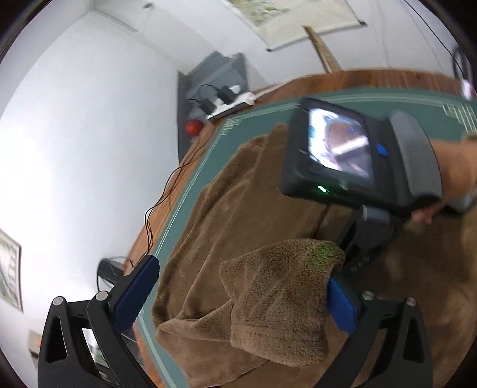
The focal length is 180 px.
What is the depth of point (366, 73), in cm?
26.4
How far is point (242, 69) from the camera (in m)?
1.26
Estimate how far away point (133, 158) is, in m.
1.73
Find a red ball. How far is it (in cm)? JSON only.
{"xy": [194, 127], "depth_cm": 190.5}
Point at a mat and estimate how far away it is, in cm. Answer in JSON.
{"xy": [191, 185], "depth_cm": 57.2}
